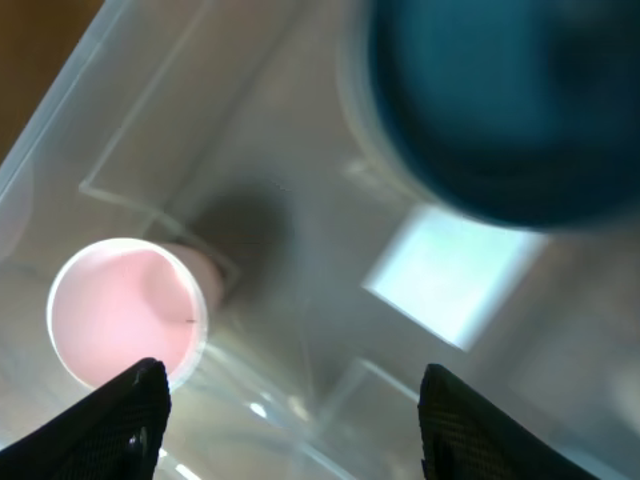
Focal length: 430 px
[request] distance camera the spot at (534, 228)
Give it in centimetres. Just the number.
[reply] 19.6
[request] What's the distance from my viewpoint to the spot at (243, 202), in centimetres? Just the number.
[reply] 28.5
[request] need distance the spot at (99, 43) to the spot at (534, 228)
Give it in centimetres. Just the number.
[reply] 19.1
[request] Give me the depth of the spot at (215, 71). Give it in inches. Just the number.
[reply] 11.0
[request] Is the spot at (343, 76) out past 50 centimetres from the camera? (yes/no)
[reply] No.
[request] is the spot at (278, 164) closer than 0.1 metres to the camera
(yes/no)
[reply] No.
